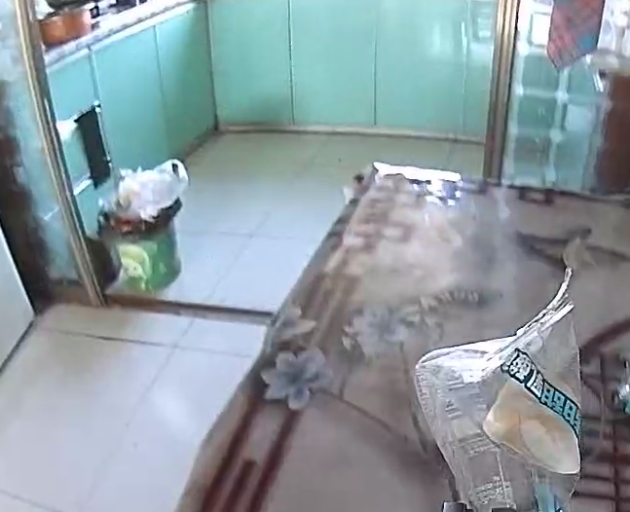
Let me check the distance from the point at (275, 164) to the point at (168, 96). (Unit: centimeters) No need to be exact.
It comes to 59cm.
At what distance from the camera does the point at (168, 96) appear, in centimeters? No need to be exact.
That's 260cm.
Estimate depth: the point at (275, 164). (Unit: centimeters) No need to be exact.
Depth: 267cm.
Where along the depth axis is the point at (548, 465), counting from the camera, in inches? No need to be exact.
Roughly 4in.
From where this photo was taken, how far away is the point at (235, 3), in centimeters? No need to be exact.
The depth is 269cm.
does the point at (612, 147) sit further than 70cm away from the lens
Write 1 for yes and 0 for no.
1
